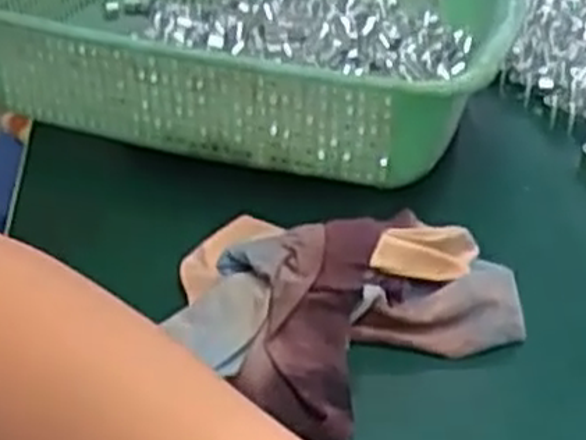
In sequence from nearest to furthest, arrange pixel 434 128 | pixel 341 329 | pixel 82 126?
pixel 341 329, pixel 434 128, pixel 82 126

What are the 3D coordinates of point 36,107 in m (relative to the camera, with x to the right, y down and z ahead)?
(-0.136, -0.060, 0.544)

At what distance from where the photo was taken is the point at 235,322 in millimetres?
445

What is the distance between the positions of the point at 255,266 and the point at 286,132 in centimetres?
9.8

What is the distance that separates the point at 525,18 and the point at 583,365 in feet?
1.057

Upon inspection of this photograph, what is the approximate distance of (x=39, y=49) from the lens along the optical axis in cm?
51.0

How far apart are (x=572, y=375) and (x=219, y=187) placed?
212 mm

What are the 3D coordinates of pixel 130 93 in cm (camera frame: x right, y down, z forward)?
(-8.3, -6.4, 52.2)

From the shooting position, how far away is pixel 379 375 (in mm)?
435

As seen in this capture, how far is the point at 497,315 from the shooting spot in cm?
43.7

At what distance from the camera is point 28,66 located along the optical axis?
20.59 inches

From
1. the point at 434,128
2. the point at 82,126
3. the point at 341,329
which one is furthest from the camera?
the point at 82,126

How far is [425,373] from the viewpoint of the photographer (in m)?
0.434

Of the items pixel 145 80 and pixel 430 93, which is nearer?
pixel 430 93

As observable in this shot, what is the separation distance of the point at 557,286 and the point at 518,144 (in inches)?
5.56

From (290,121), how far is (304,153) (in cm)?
1.8

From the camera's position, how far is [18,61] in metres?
0.523

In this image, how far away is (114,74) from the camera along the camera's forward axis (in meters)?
0.514

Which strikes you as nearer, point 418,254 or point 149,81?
point 418,254

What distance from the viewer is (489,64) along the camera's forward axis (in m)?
0.480

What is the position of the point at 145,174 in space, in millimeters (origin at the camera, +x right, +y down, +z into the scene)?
(-82, -25, 569)

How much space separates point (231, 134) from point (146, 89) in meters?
0.048
